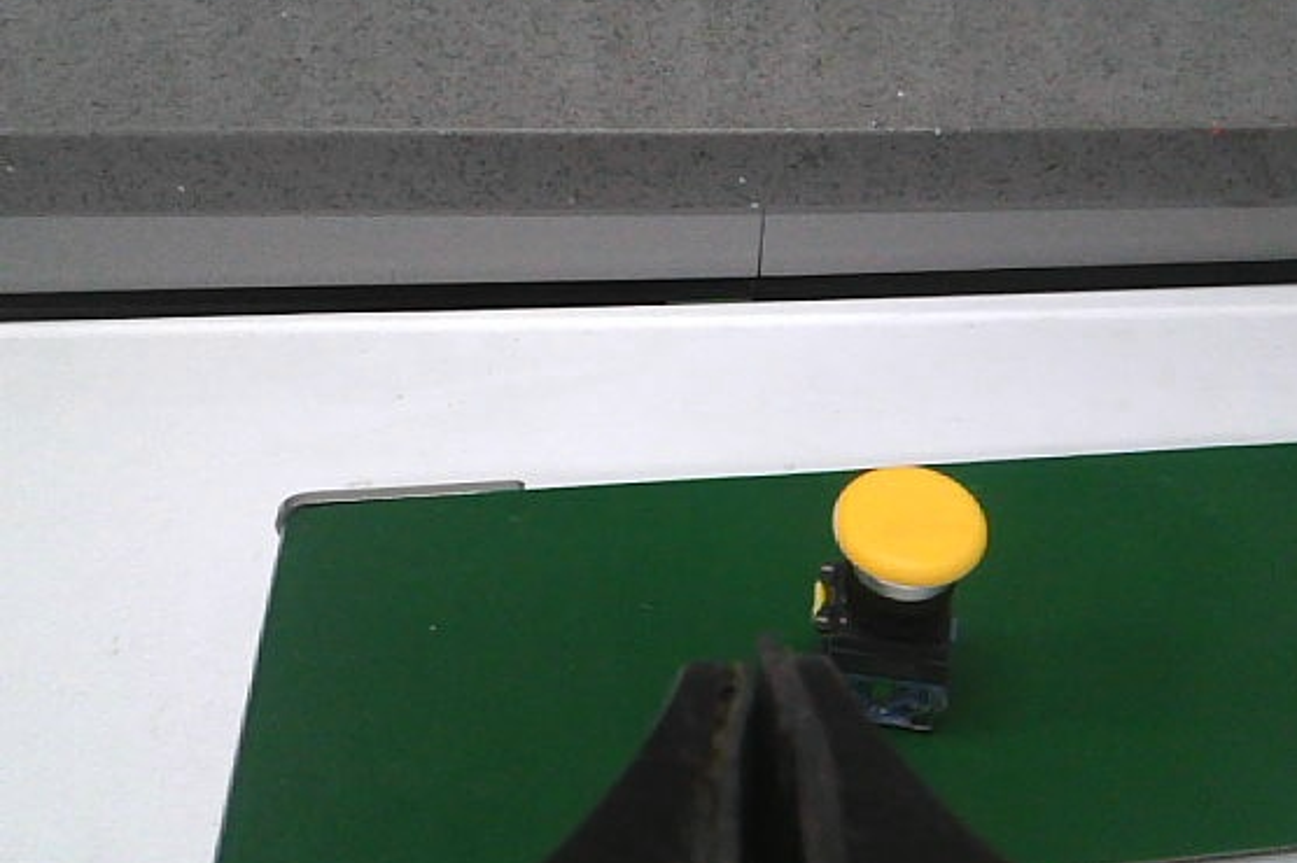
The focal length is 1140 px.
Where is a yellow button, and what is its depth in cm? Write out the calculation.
Pixel: (910, 525)
Edges: (833, 527), (985, 527)
Apparent size = 985 − 833 = 152 px
Physical size ≈ 3.8 cm
Distance from the camera = focal length × physical size ÷ apparent size = 1140 × 3.8 ÷ 152 = 28.5 cm
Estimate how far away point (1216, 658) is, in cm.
34.8
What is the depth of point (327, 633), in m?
0.342
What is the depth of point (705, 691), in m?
0.111
